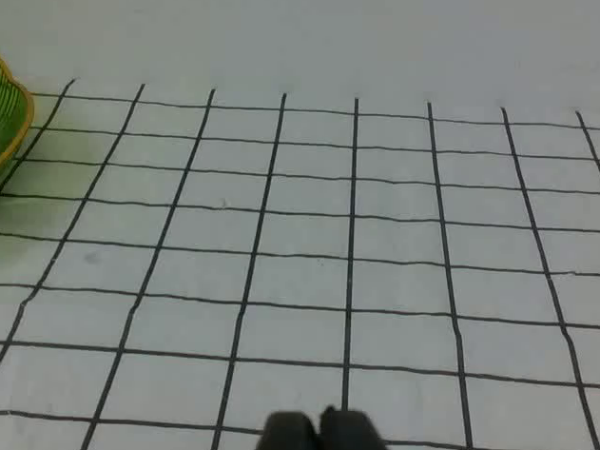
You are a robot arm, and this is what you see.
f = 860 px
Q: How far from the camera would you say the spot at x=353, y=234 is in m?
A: 0.431 metres
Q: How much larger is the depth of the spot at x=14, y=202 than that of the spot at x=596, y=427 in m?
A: 0.114 metres
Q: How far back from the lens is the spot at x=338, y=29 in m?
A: 0.544 metres
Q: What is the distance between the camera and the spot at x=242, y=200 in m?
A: 0.455 metres
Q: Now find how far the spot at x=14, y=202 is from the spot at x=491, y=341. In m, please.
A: 0.248 metres
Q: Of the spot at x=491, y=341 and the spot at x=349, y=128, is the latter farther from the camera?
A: yes
